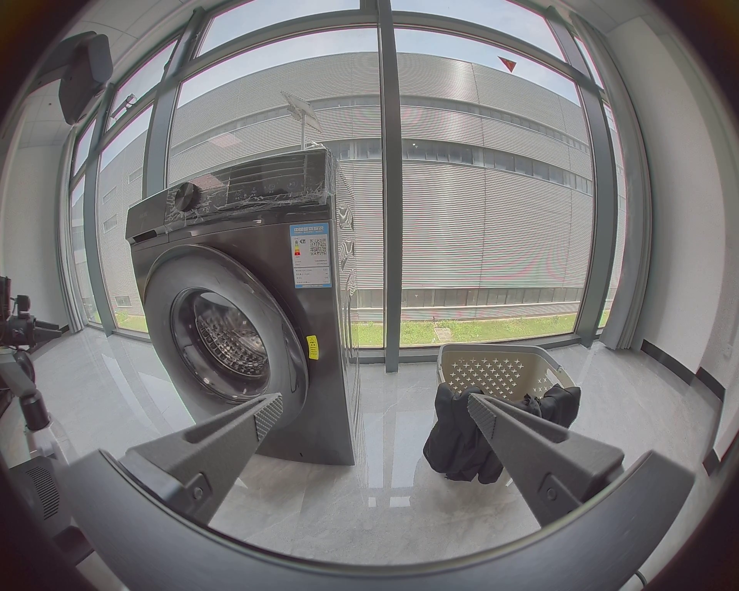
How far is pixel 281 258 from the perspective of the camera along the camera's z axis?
12.76 inches

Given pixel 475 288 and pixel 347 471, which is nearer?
pixel 347 471

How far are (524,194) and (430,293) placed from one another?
0.781m

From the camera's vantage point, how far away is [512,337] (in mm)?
1127

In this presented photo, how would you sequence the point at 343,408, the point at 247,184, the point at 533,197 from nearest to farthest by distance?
the point at 247,184 < the point at 343,408 < the point at 533,197

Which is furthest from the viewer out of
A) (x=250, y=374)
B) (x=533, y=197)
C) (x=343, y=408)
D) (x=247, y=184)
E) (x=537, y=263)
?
(x=537, y=263)

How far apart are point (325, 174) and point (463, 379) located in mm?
715

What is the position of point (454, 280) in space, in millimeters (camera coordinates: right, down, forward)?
(448, -79, 1014)

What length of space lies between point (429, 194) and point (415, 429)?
1030 mm

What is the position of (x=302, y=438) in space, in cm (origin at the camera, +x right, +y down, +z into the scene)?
(-18.8, 40.0, 46.8)

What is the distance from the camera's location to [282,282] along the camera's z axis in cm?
33.8

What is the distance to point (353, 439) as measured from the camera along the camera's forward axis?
1.607 ft

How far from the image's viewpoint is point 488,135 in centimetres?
75.7

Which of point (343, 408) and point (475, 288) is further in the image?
point (475, 288)

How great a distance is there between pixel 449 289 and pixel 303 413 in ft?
2.959

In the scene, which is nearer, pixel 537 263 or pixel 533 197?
pixel 533 197

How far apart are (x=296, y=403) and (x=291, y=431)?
0.183 meters

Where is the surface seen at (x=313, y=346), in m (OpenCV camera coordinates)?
(-0.109, 0.101, 0.376)

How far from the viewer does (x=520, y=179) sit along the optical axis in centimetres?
83.0

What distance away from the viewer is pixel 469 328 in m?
1.104

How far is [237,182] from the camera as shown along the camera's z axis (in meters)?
0.282

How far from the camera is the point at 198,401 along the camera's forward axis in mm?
448

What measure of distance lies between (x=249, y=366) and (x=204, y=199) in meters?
0.425
